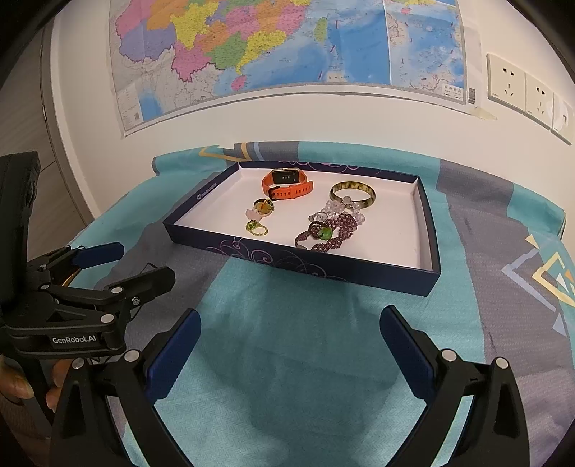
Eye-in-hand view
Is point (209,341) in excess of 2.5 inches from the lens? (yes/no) yes
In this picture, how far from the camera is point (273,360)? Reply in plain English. I'd estimate 5.6 inches.
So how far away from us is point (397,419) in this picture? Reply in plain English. The camera is 3.8 inches from point (397,419).
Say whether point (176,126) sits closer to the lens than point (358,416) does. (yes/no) no
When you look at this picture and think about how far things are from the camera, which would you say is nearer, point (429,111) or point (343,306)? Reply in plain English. Point (343,306), it seems.
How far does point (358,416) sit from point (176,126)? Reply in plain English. approx 24.8 inches
